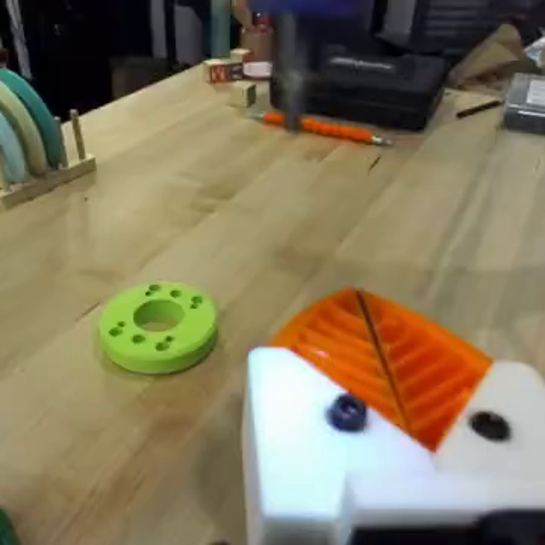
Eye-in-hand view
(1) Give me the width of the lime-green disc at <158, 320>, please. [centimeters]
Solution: 8.6
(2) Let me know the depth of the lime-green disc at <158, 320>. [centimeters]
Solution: 43.5
